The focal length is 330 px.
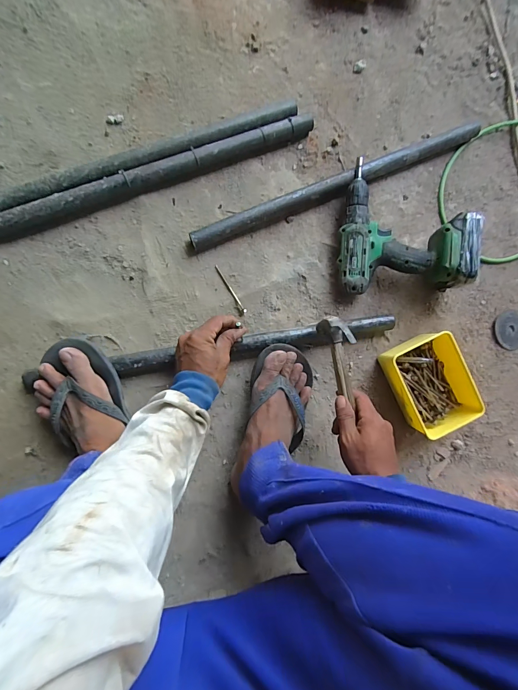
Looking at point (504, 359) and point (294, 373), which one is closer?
point (294, 373)

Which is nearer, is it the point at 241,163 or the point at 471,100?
the point at 241,163

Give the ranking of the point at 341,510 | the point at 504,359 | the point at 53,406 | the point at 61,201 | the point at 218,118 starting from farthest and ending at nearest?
the point at 504,359, the point at 218,118, the point at 61,201, the point at 53,406, the point at 341,510

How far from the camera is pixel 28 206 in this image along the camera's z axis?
0.504 metres

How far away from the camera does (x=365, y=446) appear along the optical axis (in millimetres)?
429

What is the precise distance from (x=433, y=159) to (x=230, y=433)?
2.116ft

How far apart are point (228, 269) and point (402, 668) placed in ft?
1.688

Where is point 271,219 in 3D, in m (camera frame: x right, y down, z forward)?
(0.021, -0.216, 0.576)

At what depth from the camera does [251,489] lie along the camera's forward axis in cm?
44.6

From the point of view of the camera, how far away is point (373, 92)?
25.18 inches

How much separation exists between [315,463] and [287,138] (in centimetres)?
57.2

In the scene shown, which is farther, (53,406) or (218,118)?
(218,118)

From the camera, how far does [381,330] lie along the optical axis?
1.923 feet

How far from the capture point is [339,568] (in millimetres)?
253

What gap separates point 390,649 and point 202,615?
0.801 feet

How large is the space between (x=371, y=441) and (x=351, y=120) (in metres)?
0.583

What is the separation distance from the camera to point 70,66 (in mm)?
555

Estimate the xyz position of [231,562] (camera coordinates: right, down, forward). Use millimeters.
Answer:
(-45, 352, 542)

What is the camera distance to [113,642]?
205 millimetres

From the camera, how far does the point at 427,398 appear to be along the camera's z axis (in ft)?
1.898

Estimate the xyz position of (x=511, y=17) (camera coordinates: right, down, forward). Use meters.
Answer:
(0.526, -0.681, 0.696)

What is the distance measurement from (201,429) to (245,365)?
0.587ft

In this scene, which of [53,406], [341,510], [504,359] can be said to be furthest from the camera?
[504,359]
